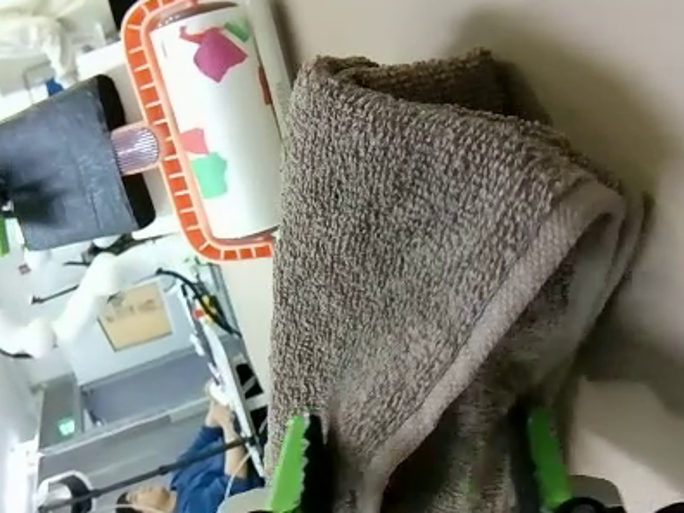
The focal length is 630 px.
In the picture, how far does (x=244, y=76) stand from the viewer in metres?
0.259

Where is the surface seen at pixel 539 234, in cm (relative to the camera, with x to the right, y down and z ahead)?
(3.3, -0.4, 10.0)

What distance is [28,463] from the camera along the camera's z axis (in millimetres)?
4373

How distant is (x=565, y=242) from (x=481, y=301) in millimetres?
18

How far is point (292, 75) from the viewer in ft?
0.941

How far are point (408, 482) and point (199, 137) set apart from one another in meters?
0.179

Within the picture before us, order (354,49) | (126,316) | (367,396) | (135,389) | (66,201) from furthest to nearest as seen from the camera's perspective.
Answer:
(135,389), (126,316), (66,201), (354,49), (367,396)

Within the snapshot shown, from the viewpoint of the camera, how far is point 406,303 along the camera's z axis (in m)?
0.120

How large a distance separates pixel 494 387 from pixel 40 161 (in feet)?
0.888

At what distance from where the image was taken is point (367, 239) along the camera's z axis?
0.125m

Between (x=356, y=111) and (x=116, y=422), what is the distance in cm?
553.9

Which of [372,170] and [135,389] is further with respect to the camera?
[135,389]

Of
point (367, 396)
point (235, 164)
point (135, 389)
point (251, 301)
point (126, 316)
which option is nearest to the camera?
point (367, 396)

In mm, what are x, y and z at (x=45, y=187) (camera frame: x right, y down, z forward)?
(-157, -37, 308)

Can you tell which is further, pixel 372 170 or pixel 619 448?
pixel 619 448

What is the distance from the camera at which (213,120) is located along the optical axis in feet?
0.851

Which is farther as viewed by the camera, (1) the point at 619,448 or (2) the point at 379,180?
(1) the point at 619,448

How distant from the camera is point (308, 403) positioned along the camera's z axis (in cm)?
14.4

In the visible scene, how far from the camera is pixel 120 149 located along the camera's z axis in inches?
11.54

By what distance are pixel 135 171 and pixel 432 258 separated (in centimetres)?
22.6

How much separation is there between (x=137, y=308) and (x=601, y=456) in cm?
289.8

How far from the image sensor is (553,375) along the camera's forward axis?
0.131m

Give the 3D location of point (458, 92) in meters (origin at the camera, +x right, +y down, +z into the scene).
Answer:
(0.026, -0.036, 0.136)
